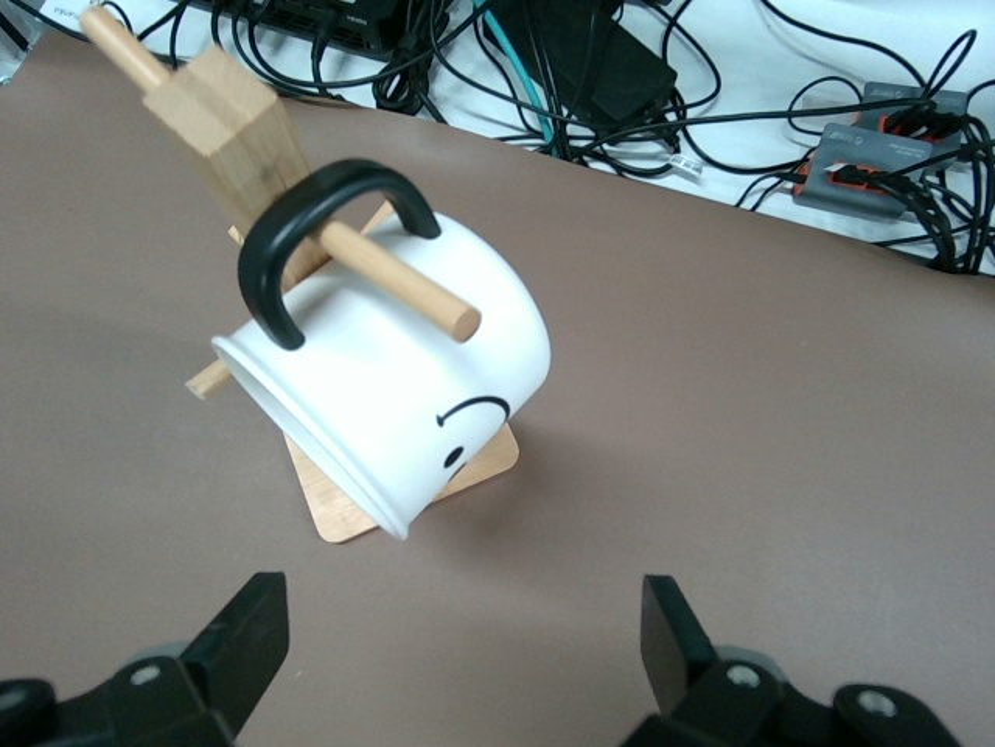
Question: How far the fingers are from the cup at pixel column 391, row 391? Measure in millimeters. A rough figure will do.
Answer: 64 millimetres

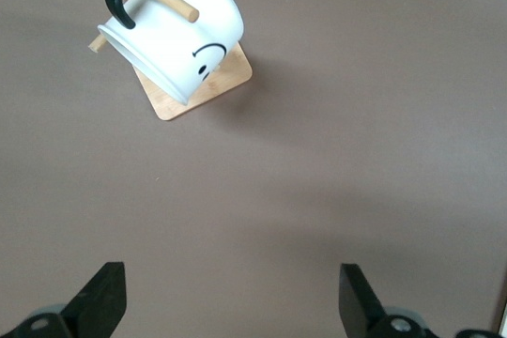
Question: How far the fingers are from the cup at pixel column 177, row 38? Measure in millimeters. A rough figure will do.
Answer: 183 millimetres

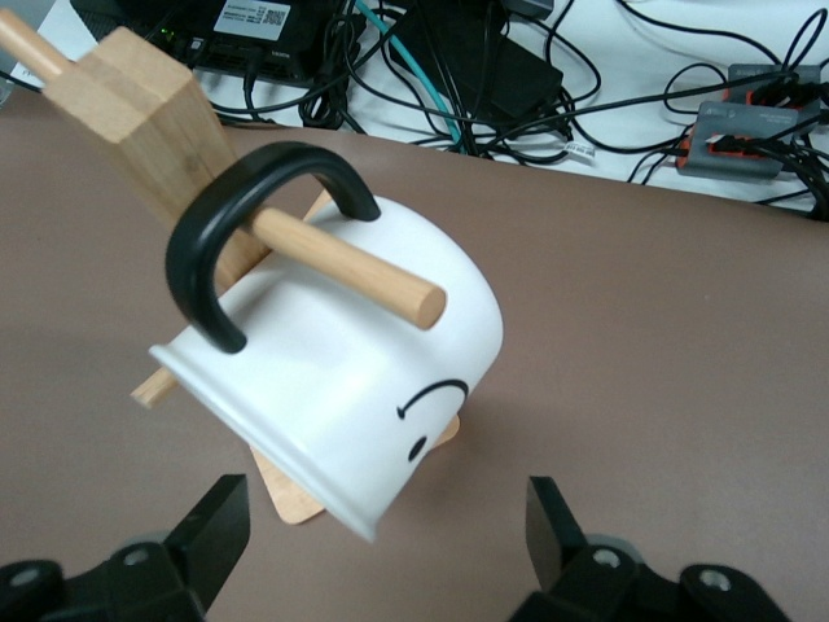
Question: How far the fingers are from the peg at pixel column 350, row 264? Measure in millimeters. A rough figure will do.
Answer: 92 millimetres

